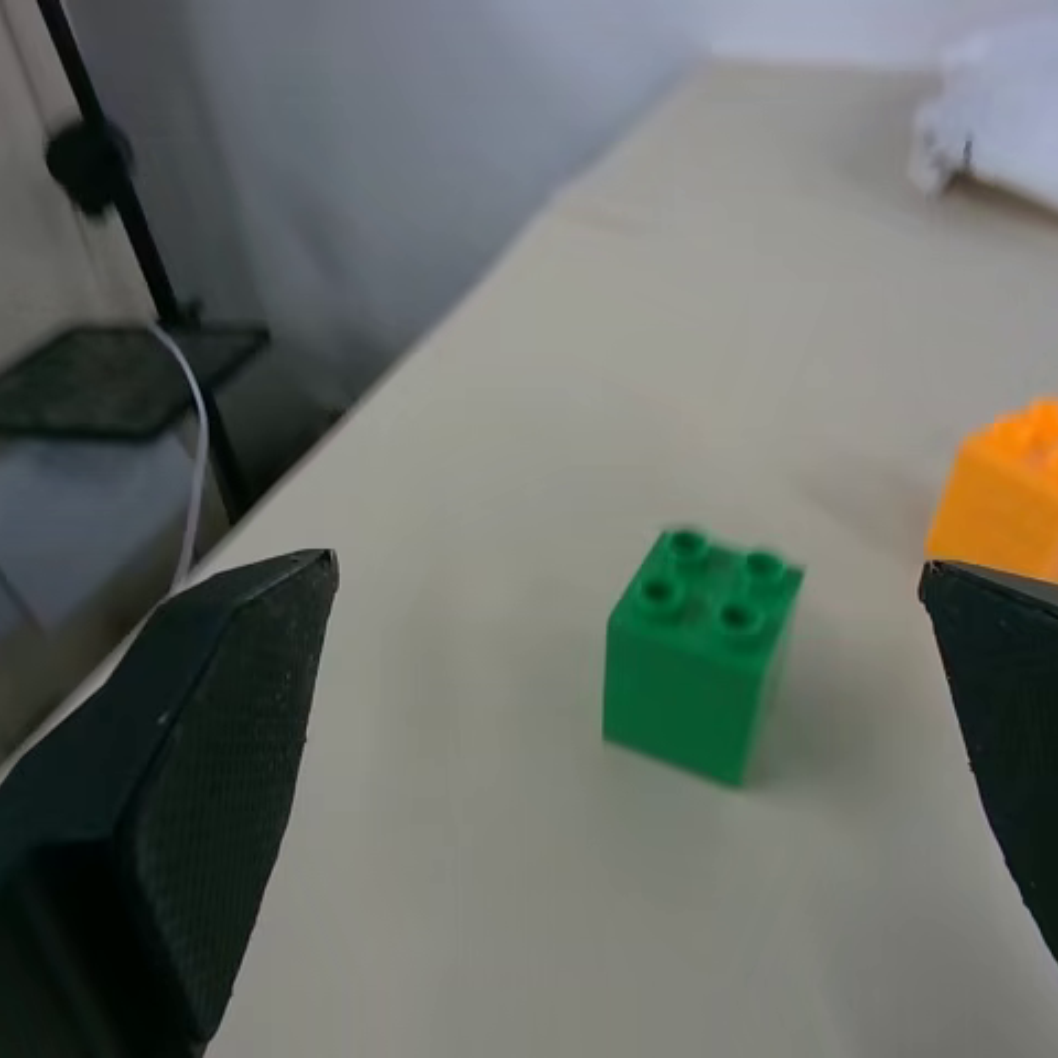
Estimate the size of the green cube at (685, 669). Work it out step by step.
Real span ≈ 4.7 cm
Opposite edges: (658, 756), (725, 548)
Apparent span = √((725 - 658)² + (756 - 548)²) = 219 px
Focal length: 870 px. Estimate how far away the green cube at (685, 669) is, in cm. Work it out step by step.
Distance = focal length × real span / apparent span = 870 × 4.7 / 219 = 18.7 cm
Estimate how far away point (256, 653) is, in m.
0.079
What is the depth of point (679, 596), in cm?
17.5
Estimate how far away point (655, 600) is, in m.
0.178
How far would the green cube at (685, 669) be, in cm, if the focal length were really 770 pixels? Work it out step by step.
Distance = focal length × real span / apparent span = 770 × 4.7 / 219 = 16.5 cm
